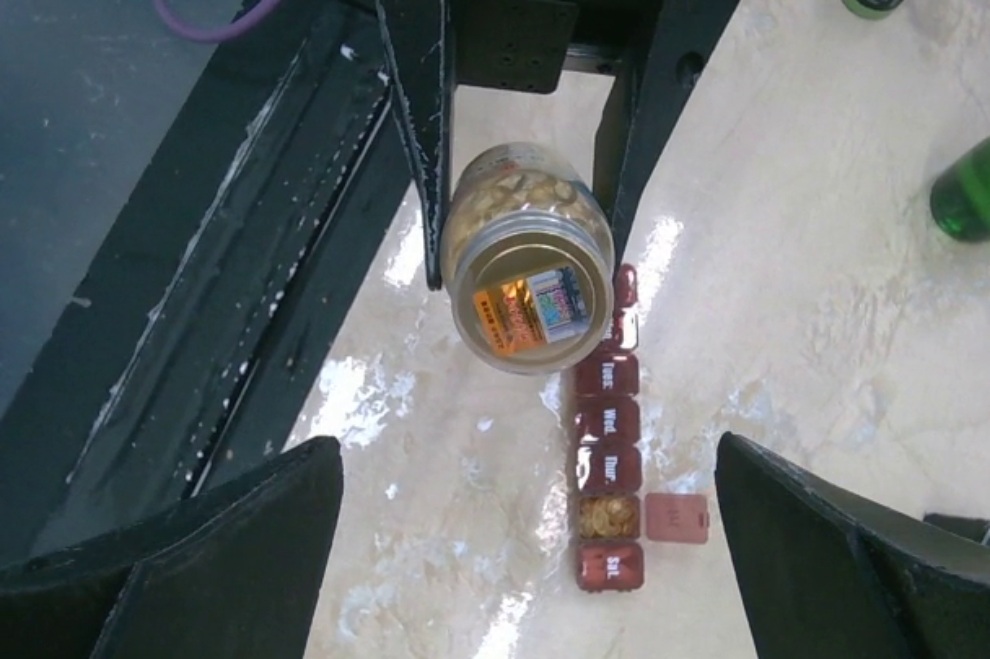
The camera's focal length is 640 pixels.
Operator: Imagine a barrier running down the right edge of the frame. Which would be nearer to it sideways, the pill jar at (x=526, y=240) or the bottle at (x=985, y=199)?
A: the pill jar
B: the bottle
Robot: B
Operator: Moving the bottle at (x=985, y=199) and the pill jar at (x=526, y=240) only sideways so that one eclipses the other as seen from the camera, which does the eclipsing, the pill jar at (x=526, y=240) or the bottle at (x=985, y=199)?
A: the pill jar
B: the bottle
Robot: A
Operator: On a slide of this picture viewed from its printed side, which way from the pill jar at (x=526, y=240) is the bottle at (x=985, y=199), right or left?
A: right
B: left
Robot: A
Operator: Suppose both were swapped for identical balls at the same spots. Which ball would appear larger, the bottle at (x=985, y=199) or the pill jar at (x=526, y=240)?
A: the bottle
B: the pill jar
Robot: B
